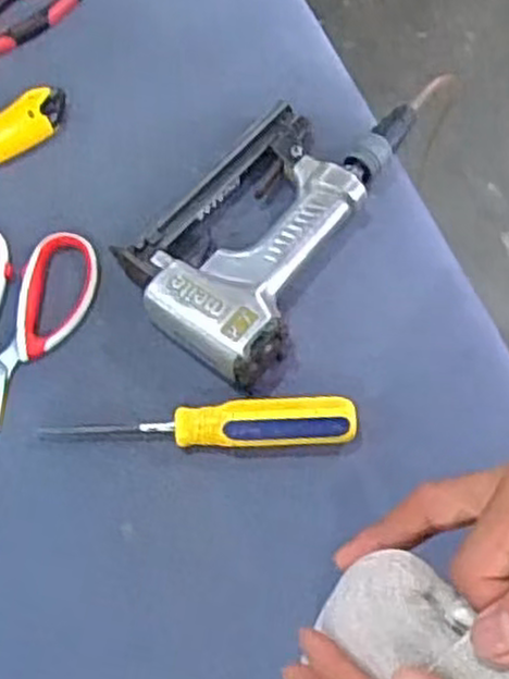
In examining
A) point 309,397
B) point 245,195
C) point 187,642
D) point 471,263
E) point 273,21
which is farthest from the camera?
point 471,263

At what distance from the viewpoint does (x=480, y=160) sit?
5.100 ft

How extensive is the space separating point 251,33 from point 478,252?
0.885 metres

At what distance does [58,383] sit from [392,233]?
263 mm

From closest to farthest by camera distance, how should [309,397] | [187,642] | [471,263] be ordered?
[187,642] → [309,397] → [471,263]

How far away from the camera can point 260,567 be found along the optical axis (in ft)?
1.644

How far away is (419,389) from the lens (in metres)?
0.567

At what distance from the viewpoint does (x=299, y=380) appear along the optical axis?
0.560m

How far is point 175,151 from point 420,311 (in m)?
0.224

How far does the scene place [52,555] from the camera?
50.4 cm

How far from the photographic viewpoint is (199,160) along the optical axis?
2.086 feet

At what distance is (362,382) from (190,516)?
0.143 metres

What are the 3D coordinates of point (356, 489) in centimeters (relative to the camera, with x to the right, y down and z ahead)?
(6.4, 9.4, 52.9)

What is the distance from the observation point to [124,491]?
1.725 feet

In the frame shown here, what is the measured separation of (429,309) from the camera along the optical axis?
1.969ft

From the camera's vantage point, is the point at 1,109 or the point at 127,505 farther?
the point at 1,109

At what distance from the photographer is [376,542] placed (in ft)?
1.182

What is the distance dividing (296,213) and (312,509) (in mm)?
201

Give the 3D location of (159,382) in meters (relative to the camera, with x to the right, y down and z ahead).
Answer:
(-0.063, 0.028, 0.556)

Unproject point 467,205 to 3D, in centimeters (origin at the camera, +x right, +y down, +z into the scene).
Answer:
(38.5, -24.3, 150.3)

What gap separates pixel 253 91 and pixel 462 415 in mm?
302

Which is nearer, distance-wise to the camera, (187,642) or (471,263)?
(187,642)

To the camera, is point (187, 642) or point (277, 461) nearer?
point (187, 642)
